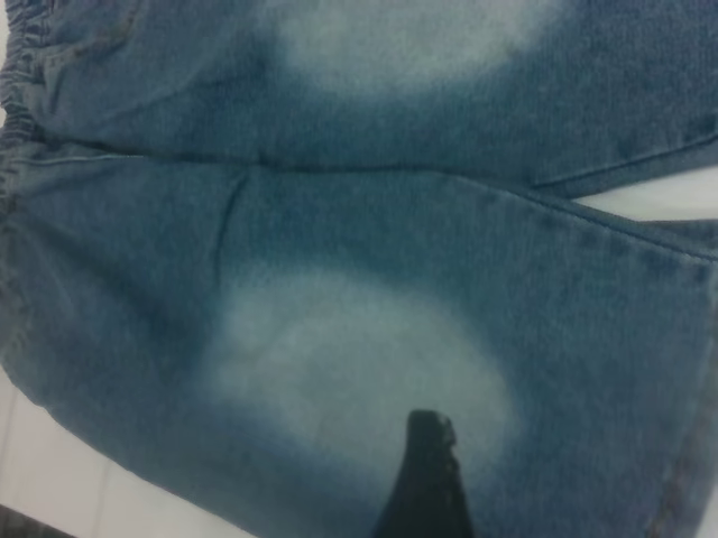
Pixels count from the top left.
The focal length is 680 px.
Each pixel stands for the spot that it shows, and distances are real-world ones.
How far is the point at (517,295) located from the point at (154,145)?
Answer: That's roughly 273 mm.
Tell me if the point at (109,507) is nearer to the camera than 790 mm.
Answer: Yep
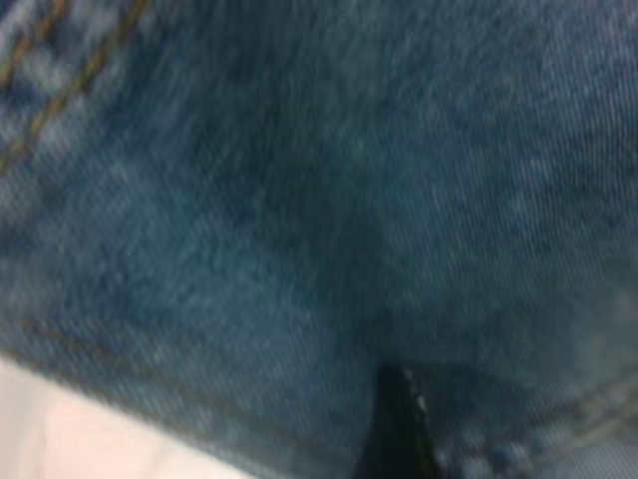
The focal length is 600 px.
How far is the point at (410,431) located from the point at (392,428)?
Answer: That's roughly 3 mm.
Tell me if the point at (419,461) is nearer to the camera than 40 mm.
Answer: Nope
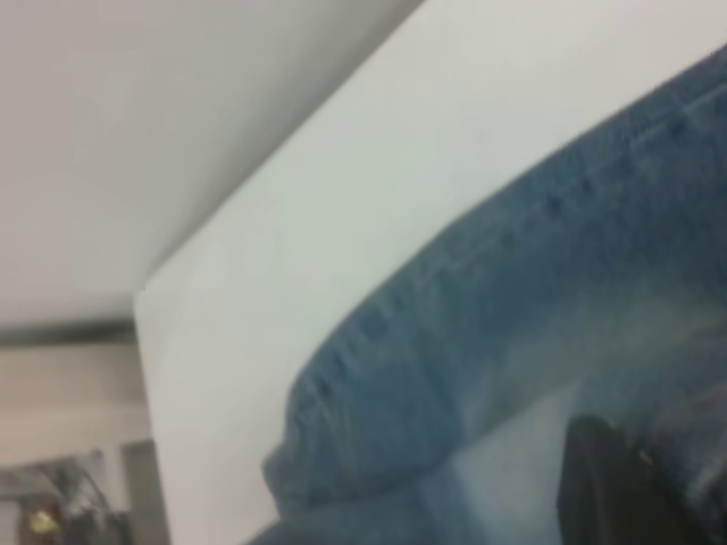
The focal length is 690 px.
How far is the point at (83,244) located from the point at (621,82)?
Answer: That's roughly 515 mm.
Tell me if the point at (362,279) is nearer to the camera than 200 mm.
Answer: Nope
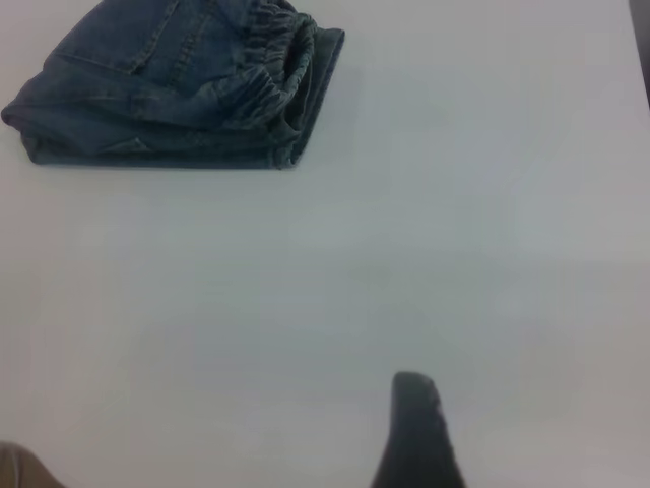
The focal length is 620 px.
How far is the point at (150,354) located from the point at (434,115)?
Answer: That's roughly 326 mm.
Tell me if the point at (128,353) is nearer to the camera than 900 mm.
Answer: Yep
